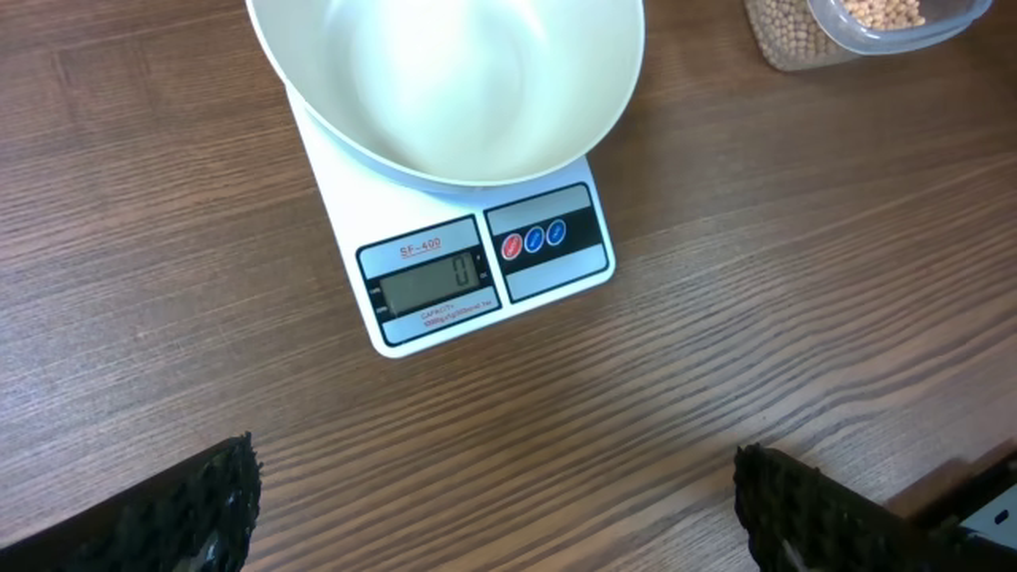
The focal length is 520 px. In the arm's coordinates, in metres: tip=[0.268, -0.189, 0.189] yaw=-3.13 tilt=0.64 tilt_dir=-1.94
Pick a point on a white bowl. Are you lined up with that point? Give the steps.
White bowl: at (471, 89)
Where the gripper would land, going straight down: (412, 393)
Error right in the picture ≈ 0.024 m
Error up in the picture ≈ 0.164 m
Picture right, in the arm's axes = (cos(yaw), sin(yaw)) = (cos(-3.13), sin(-3.13)) = (-1.000, -0.012)
Picture up, in the arm's axes = (-sin(yaw), cos(yaw)) = (0.012, -1.000)
Move = error right × picture right + error up × picture up = 0.024 × (-1.000, -0.012) + 0.164 × (0.012, -1.000) = (-0.022, -0.164) m
Goal = tip + move = (0.268, -0.189) + (-0.022, -0.164) = (0.246, -0.353) m
Length of the move = √((-0.022)² + (-0.164)²) = 0.165 m
Lined up (within 0.02 m)? 0.165 ≥ 0.02, so no
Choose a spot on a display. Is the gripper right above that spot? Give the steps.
Display: at (429, 283)
Where the gripper would land, going straight down: (412, 393)
Error right in the picture ≈ 0.007 m
Error up in the picture ≈ 0.060 m
Picture right, in the arm's axes = (cos(yaw), sin(yaw)) = (cos(-3.13), sin(-3.13)) = (-1.000, -0.012)
Picture up, in the arm's axes = (-sin(yaw), cos(yaw)) = (0.012, -1.000)
Move = error right × picture right + error up × picture up = 0.007 × (-1.000, -0.012) + 0.060 × (0.012, -1.000) = (-0.006, -0.060) m
Goal = tip + move = (0.268, -0.189) + (-0.006, -0.060) = (0.262, -0.249) m
Length of the move = √((-0.006)² + (-0.060)²) = 0.060 m
Lined up (within 0.02 m)? 0.060 ≥ 0.02, so no
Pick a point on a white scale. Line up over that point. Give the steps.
White scale: at (461, 259)
Where the gripper would land, going straight down: (412, 393)
Error right in the picture ≈ 0.024 m
Error up in the picture ≈ 0.074 m
Picture right, in the arm's axes = (cos(yaw), sin(yaw)) = (cos(-3.13), sin(-3.13)) = (-1.000, -0.012)
Picture up, in the arm's axes = (-sin(yaw), cos(yaw)) = (0.012, -1.000)
Move = error right × picture right + error up × picture up = 0.024 × (-1.000, -0.012) + 0.074 × (0.012, -1.000) = (-0.023, -0.074) m
Goal = tip + move = (0.268, -0.189) + (-0.023, -0.074) = (0.245, -0.263) m
Length of the move = √((-0.023)² + (-0.074)²) = 0.077 m
Lined up before moving (within 0.02 m)? 0.077 ≥ 0.02, so no
